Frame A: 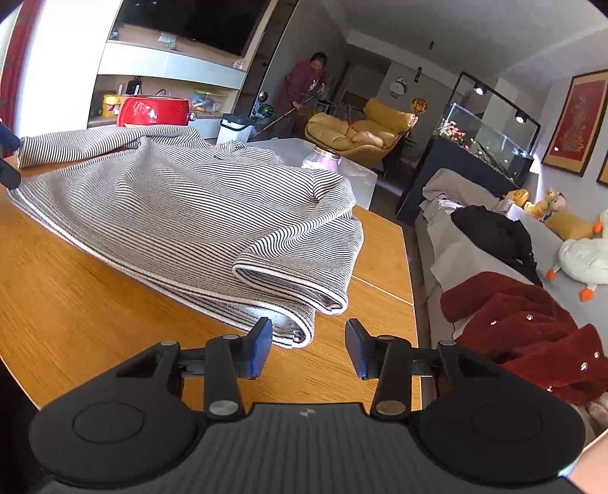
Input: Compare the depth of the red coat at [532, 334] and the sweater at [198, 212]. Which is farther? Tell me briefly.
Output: It would be the red coat.
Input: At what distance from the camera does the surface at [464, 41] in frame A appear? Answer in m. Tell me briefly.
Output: Roughly 2.75 m from the viewpoint.
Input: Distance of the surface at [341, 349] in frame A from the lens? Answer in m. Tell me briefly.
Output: I'd estimate 0.21 m.
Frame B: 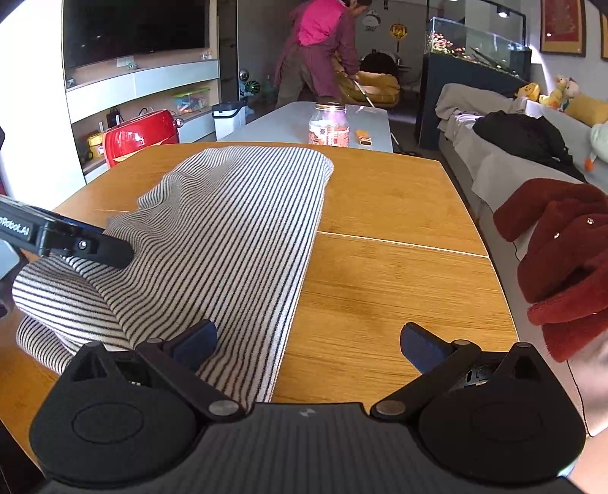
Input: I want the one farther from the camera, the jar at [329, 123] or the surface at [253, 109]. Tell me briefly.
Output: The surface at [253, 109] is further.
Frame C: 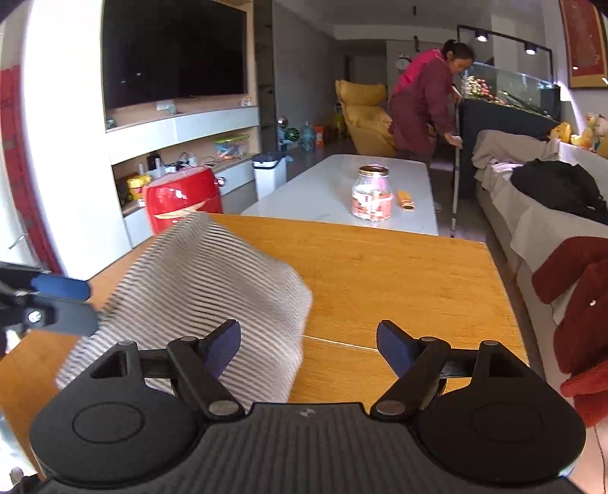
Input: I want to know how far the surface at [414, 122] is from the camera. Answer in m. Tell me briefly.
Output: Depth: 1.64 m.
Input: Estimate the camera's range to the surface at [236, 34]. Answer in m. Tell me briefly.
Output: 2.01 m.
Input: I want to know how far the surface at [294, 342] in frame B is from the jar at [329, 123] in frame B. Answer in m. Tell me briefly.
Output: It's about 0.71 m.
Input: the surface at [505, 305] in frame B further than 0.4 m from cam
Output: no
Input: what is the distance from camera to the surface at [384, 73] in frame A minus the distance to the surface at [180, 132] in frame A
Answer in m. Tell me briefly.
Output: It's 4.67 m deeper.
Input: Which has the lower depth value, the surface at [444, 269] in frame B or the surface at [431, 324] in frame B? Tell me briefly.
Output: The surface at [431, 324] in frame B sits closer.
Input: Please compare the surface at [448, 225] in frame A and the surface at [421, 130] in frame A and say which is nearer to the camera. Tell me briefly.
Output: Pretty sure it's the surface at [448, 225] in frame A.
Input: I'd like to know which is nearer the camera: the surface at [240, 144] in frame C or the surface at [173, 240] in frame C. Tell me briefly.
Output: The surface at [173, 240] in frame C, it seems.
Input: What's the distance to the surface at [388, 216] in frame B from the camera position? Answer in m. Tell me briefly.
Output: About 0.29 m.
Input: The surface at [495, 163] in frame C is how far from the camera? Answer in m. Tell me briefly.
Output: The depth is 1.54 m.
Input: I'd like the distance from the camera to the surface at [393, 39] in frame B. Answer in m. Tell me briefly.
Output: 4.33 m, roughly.
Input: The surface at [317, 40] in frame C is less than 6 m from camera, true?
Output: yes
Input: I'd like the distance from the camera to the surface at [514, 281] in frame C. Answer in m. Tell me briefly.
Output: Maybe 1.09 m.
